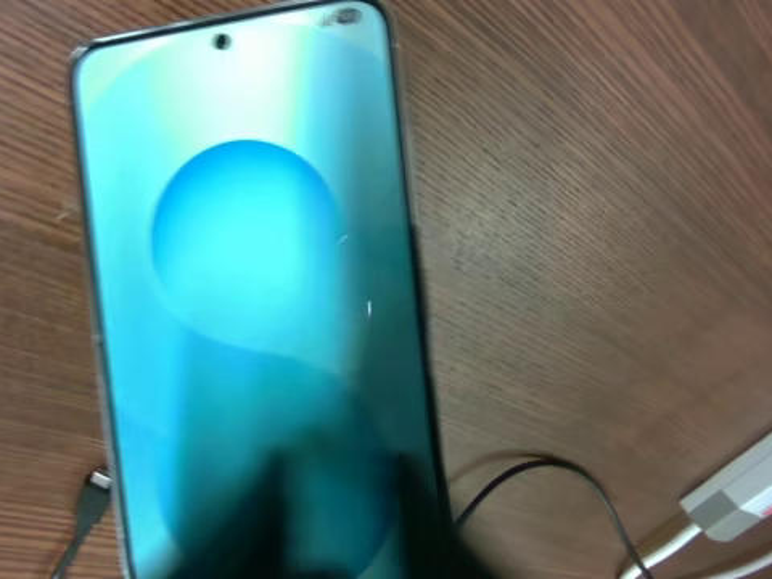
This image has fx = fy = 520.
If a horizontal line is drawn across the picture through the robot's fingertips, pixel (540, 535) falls below it.
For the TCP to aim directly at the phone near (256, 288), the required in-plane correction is 17 mm left and 28 mm up.
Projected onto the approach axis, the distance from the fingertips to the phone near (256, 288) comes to 21 mm.
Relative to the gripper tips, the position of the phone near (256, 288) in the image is higher.
